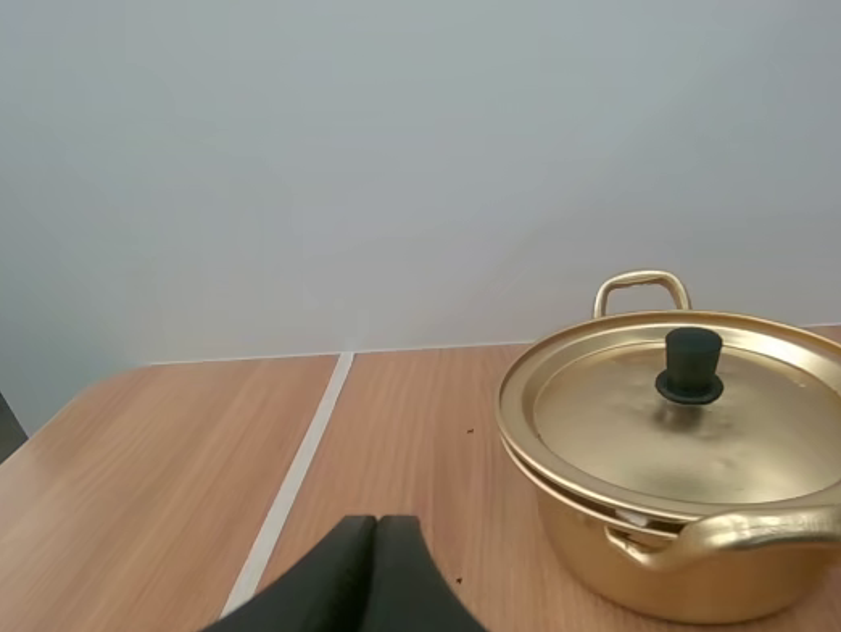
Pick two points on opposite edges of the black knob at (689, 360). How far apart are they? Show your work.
Actual size ≈ 3.2 cm
Endpoints: (689, 328), (689, 403)
Size in the image = 403 - 328 = 75 px
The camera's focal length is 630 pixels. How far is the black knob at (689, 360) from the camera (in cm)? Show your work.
Distance from the camera = focal length × actual size / size in the image = 630 × 3.2 / 75 = 26.9 cm
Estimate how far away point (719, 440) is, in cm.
24.3
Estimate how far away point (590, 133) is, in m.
0.41
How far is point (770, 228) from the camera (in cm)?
43.1
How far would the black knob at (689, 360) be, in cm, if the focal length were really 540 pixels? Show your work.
Distance from the camera = focal length × actual size / size in the image = 540 × 3.2 / 75 = 23.0 cm
